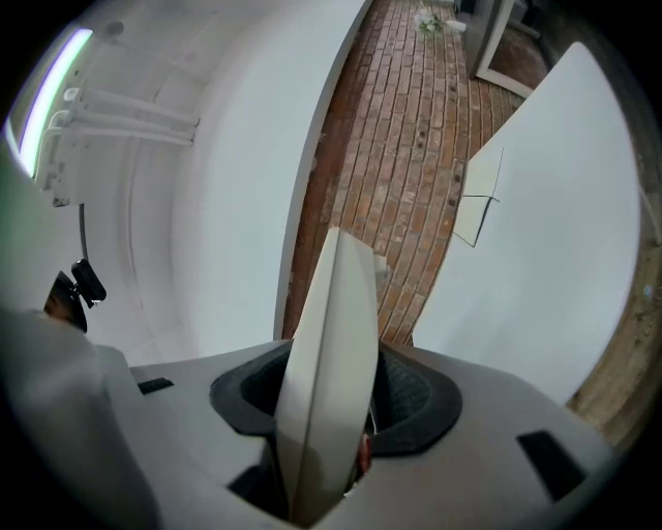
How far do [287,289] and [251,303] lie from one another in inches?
9.64

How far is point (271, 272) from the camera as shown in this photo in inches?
29.41

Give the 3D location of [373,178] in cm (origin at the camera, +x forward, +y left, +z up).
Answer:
(62.6, -18.0, 38.1)

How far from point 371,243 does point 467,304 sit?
44.5 cm

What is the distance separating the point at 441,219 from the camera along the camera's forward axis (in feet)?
1.81

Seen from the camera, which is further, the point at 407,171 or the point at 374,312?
the point at 407,171

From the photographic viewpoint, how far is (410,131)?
0.52 m

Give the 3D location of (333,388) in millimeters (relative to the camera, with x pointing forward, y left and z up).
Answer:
(69, 0, -64)

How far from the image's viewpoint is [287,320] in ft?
3.15

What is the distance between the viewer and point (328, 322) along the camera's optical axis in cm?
9.2

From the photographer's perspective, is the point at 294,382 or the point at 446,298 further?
the point at 446,298

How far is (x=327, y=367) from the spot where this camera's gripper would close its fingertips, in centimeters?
3.1

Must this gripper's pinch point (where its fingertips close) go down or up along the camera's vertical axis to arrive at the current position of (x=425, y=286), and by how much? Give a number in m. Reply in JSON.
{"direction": "down", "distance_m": 0.040}

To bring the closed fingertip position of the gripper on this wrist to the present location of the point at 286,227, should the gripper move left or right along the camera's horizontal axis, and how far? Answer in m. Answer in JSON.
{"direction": "left", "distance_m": 0.202}

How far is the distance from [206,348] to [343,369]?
2179 millimetres

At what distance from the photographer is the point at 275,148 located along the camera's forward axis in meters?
0.62

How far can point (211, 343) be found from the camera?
4.173 ft

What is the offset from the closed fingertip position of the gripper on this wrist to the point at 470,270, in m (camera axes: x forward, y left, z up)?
(0.246, -0.388, 0.037)

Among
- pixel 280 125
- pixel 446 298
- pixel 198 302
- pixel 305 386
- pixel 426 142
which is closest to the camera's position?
pixel 305 386

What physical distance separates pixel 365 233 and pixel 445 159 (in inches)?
18.78

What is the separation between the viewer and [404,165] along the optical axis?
56.5 cm

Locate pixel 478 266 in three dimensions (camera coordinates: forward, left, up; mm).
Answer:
(316, -373, -4)

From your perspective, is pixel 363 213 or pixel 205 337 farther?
pixel 205 337

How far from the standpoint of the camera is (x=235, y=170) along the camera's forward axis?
73.6 centimetres

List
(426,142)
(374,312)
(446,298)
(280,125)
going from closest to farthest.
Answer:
(374,312), (446,298), (426,142), (280,125)

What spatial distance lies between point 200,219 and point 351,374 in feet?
4.64

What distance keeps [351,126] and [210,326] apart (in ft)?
6.05
